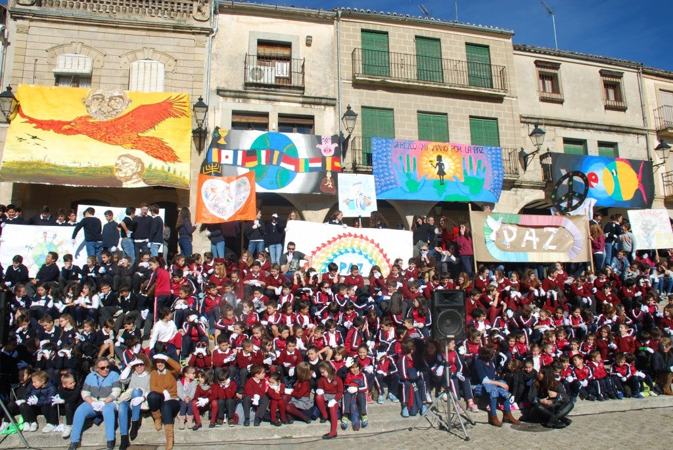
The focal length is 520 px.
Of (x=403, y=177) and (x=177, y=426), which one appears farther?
(x=403, y=177)

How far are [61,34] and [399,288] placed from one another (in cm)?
1324

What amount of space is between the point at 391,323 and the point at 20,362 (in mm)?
6632

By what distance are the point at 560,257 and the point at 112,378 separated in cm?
1233

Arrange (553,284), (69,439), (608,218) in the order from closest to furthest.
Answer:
(69,439) → (553,284) → (608,218)

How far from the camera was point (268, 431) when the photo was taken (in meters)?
8.33

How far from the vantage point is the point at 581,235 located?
15.4 metres

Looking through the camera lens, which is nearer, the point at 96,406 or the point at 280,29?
the point at 96,406

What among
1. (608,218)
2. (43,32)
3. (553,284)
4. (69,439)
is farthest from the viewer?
(608,218)

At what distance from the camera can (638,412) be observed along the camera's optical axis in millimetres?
9625

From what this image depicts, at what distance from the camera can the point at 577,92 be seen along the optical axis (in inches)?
818

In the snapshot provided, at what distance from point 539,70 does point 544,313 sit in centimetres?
1275

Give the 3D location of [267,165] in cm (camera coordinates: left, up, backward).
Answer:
(212, 185, -1597)

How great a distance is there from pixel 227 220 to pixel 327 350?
6.13 meters

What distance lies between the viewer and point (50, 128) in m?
14.7

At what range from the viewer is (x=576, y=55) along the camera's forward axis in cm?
2077

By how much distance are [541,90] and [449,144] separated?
5650mm

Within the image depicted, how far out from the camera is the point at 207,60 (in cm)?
1698

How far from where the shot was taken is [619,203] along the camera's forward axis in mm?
18891

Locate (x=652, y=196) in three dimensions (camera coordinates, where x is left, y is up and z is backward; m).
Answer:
(-12.04, 1.10, -19.69)

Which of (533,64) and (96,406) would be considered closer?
(96,406)

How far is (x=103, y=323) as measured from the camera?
9961 millimetres

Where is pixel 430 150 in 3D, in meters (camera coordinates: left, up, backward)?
(-3.16, 2.49, -17.34)
